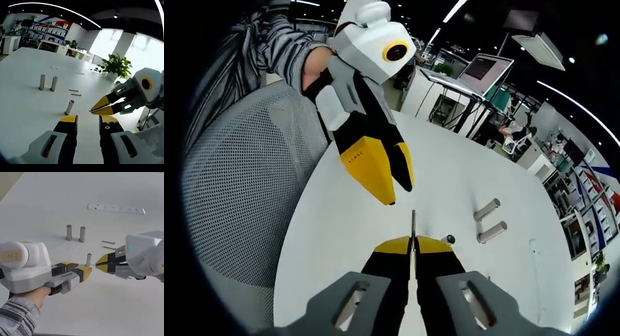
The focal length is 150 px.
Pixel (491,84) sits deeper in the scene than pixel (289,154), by 26.2 centimeters.
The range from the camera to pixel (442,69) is 283.1 centimeters.
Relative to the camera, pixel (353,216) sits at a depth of 20.6 centimeters.
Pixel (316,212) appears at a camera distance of 18.6 centimeters.
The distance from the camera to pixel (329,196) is 21.1 centimeters.
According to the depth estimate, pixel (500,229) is 21.1 centimeters from the camera.
